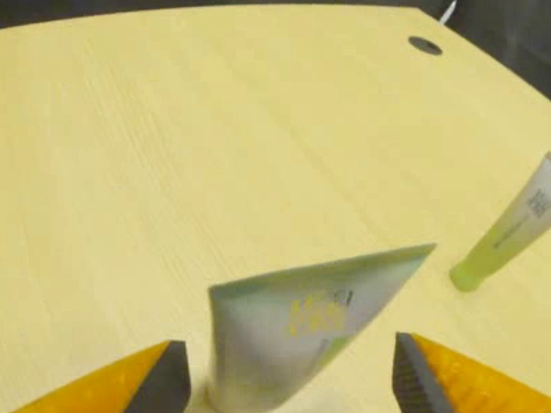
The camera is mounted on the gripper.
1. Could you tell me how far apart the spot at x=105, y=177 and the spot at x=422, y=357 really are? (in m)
0.257
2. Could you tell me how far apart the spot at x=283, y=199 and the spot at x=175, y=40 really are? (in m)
0.273
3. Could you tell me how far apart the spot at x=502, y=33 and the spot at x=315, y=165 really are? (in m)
0.800
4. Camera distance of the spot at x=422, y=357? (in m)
0.129
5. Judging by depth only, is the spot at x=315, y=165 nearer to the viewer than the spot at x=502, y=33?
yes
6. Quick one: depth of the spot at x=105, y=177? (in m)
0.303
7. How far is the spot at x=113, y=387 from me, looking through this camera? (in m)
0.112
